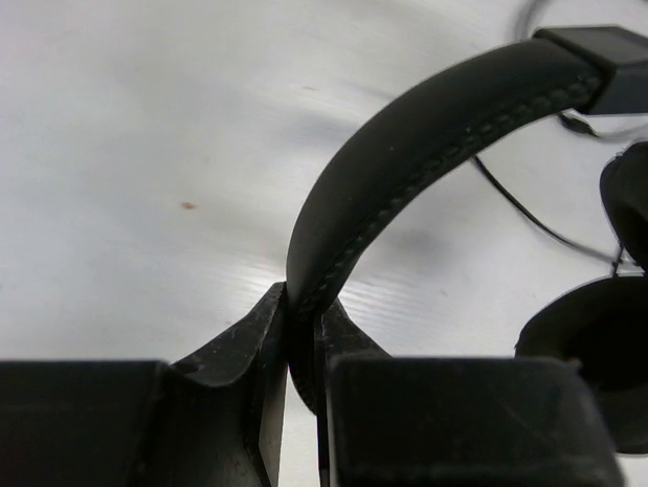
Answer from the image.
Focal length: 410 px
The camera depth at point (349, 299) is 0.287 m.
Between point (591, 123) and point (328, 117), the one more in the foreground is point (328, 117).
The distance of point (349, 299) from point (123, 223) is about 0.154 m.
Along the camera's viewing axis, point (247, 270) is 0.269 m out.
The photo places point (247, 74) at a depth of 0.245 m.
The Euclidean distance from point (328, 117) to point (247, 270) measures 0.111 m.
